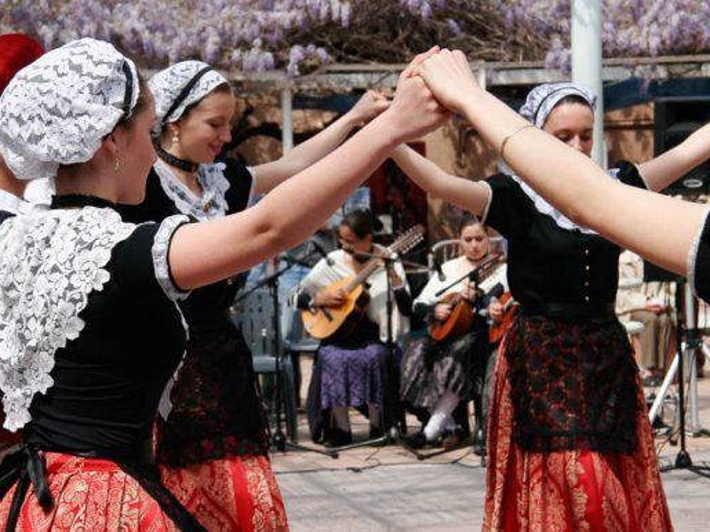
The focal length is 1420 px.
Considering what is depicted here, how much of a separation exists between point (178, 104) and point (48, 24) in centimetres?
905

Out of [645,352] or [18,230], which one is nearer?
[18,230]

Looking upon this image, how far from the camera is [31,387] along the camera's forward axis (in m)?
2.54

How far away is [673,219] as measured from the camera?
2.04 meters

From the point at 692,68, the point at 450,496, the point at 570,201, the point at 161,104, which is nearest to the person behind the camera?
the point at 570,201

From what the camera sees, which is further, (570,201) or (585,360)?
(585,360)

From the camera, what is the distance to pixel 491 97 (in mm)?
2390

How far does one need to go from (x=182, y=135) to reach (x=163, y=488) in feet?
5.62

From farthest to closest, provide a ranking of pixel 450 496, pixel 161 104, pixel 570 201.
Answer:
pixel 450 496
pixel 161 104
pixel 570 201

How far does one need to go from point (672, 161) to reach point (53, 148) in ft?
7.87

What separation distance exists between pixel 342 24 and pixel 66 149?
37.1 ft

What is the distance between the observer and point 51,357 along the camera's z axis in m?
2.49

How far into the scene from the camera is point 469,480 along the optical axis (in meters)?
7.62

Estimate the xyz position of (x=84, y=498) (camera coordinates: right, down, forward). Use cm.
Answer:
(-47, 40, 246)

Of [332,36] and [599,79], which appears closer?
[599,79]

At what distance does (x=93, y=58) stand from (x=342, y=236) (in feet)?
21.9

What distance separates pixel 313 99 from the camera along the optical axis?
13616 mm

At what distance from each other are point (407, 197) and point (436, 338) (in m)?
6.43

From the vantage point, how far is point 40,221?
254cm

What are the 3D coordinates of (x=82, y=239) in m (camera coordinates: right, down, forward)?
(-0.47, -0.05, 2.45)

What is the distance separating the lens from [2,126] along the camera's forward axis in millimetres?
2589

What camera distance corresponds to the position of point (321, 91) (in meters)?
13.5

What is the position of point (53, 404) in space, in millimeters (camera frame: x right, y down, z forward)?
(-534, 245, 2519)
